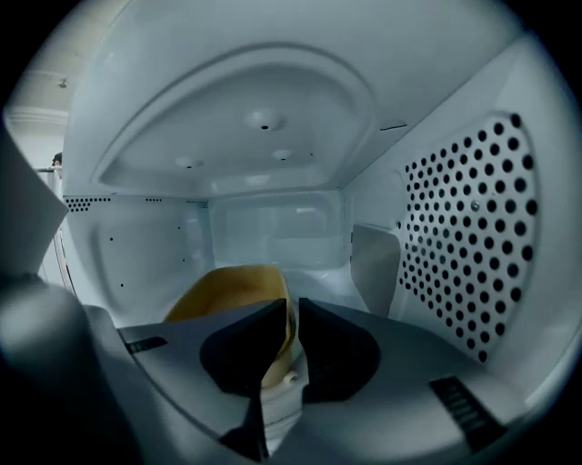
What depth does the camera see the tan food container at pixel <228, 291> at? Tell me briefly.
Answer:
That's 17.3 cm.
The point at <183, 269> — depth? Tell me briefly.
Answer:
It's 21.7 cm away.
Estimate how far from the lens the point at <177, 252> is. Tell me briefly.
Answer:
That's 20.7 cm.
